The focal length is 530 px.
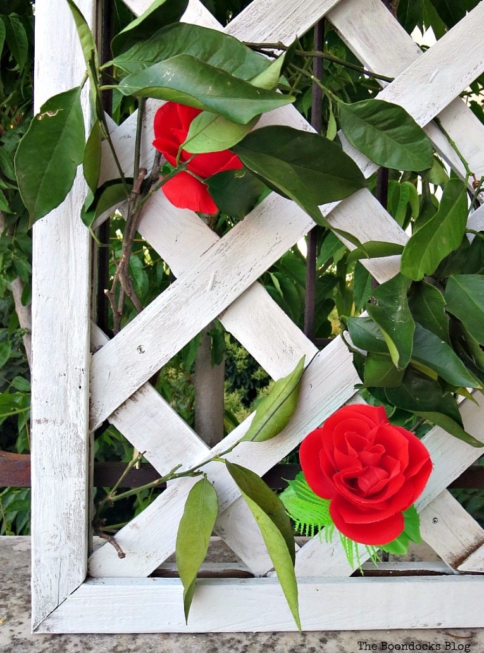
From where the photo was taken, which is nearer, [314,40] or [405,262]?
[405,262]

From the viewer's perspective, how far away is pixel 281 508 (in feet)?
1.51

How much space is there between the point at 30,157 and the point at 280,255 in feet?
0.76

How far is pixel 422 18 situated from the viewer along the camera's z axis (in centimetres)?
66

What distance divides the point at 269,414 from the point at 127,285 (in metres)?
0.18

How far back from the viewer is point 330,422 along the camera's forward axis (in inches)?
17.8

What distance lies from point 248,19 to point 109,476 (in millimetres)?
459

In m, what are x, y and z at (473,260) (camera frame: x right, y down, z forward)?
(0.21, -0.06, 0.49)

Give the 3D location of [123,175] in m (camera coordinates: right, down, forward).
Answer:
(-0.11, -0.13, 0.47)

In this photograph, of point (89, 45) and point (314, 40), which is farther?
point (314, 40)

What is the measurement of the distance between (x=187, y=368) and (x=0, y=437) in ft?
2.45

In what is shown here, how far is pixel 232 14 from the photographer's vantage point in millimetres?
644

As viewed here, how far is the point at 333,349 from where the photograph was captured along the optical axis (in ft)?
1.70

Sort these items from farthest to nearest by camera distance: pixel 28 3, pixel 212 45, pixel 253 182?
1. pixel 28 3
2. pixel 253 182
3. pixel 212 45

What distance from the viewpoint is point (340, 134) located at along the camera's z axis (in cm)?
52

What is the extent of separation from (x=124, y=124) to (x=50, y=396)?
0.86 ft

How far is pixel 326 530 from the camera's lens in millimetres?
480

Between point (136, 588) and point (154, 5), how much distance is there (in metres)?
0.51

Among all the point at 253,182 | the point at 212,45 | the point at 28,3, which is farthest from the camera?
the point at 28,3

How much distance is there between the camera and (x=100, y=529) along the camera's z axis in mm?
533

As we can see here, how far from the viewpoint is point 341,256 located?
2.05ft

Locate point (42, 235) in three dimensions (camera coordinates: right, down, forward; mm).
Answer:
(-184, -84, 490)

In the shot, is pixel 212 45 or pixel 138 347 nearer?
pixel 212 45
